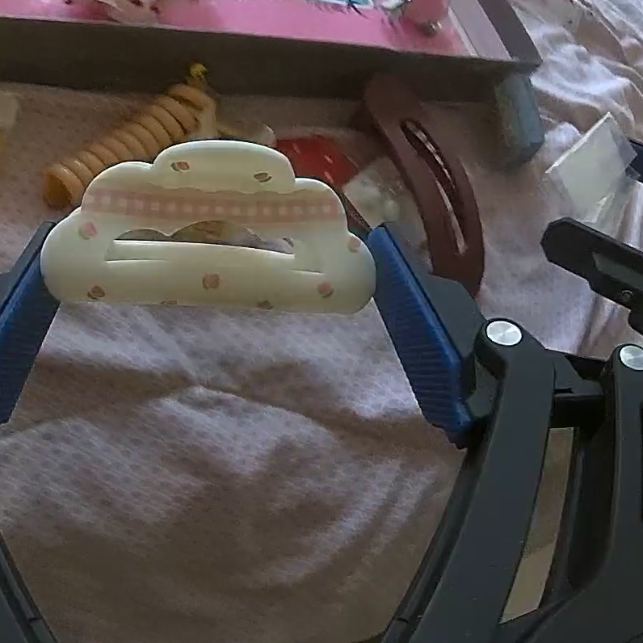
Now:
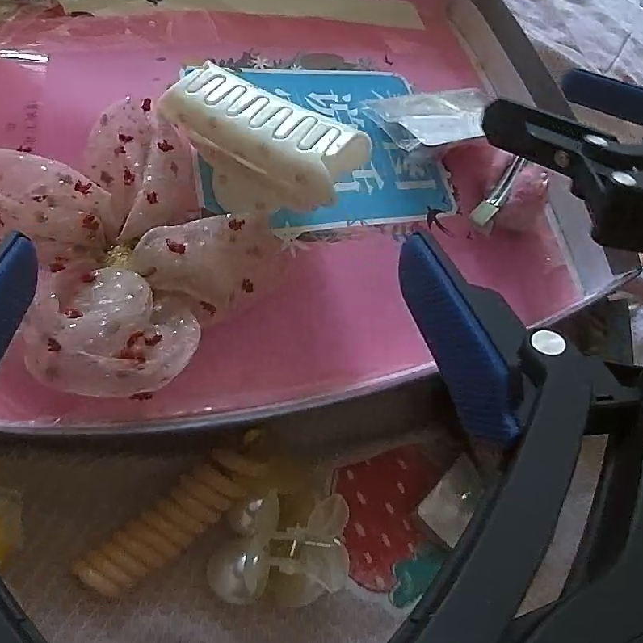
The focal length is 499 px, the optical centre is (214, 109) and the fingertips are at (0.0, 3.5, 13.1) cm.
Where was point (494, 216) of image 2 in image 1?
[402, 6]
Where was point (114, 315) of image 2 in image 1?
out of view
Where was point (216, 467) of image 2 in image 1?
[170, 96]
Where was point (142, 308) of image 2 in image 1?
out of view
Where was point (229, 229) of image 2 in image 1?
out of view
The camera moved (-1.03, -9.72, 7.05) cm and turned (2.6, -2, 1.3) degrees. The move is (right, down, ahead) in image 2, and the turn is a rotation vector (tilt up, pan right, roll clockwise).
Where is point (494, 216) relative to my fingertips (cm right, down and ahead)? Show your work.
In image 1: (402, 6)
Lens distortion: too large to triangulate
Depth by eye ≈ 19.5 cm
Right of the camera ≈ 12.6 cm
Down from the camera ≈ 4.8 cm
From the fingertips = (right, down, depth) - fingertips = (12.6, 4.8, 19.5) - (0.0, 3.5, 13.1) = (12.6, 1.3, 6.4) cm
Between the fingers? no
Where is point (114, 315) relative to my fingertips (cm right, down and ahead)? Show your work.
In image 1: out of view, so can't triangulate
Depth by eye ≈ 11.9 cm
Right of the camera ≈ -2.6 cm
Down from the camera ≈ 5.3 cm
From the fingertips = (right, down, depth) - fingertips = (-2.6, 5.3, 11.9) - (0.0, 3.5, 13.1) = (-2.6, 1.8, -1.2) cm
Between the fingers? maybe
